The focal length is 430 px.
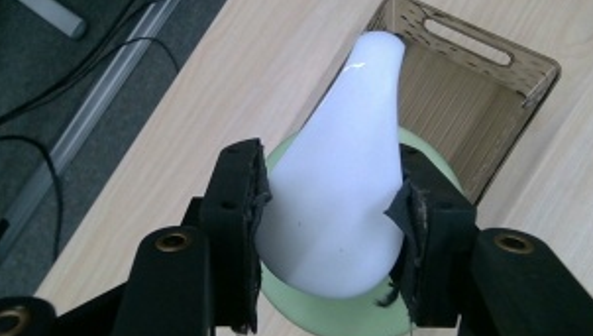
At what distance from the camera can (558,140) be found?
394mm

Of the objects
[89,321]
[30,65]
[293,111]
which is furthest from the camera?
[30,65]

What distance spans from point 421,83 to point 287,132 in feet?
0.475

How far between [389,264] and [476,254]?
26 mm

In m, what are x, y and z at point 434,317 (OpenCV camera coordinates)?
(0.027, 0.029, 0.086)

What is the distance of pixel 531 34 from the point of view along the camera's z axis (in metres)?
0.413

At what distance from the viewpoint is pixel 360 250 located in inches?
3.75

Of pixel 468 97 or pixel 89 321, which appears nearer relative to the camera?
pixel 89 321

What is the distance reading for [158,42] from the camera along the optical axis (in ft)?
4.020

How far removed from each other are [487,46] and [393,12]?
9.1cm

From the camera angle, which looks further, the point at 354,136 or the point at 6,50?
the point at 6,50

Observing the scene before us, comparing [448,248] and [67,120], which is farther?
[67,120]

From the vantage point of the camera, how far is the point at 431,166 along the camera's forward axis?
101 millimetres

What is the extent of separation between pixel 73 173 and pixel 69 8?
1.761 ft

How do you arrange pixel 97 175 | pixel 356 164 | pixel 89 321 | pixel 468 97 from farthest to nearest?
1. pixel 97 175
2. pixel 468 97
3. pixel 356 164
4. pixel 89 321

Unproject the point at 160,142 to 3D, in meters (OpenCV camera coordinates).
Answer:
(-0.158, -0.030, 0.488)

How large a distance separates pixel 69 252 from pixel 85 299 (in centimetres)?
5.9

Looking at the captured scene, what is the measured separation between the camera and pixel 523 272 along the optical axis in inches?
2.56

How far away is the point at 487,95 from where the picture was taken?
1.357ft

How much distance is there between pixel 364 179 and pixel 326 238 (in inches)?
0.61

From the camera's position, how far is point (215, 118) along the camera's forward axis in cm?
47.7

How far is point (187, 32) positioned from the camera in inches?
47.55

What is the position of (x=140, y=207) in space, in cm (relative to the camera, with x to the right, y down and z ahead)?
(-17.9, 4.5, 48.3)
